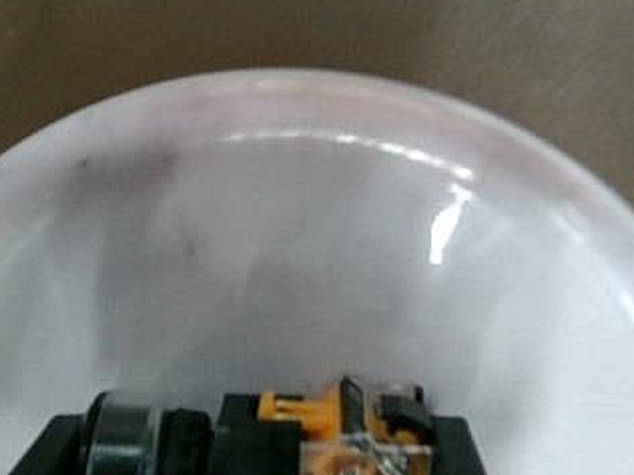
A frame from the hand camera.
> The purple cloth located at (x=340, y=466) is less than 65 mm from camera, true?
I don't see any purple cloth in this image.
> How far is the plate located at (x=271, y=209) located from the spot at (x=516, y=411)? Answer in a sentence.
The actual distance between the plate located at (x=271, y=209) and the spot at (x=516, y=411) is close to 66 mm.
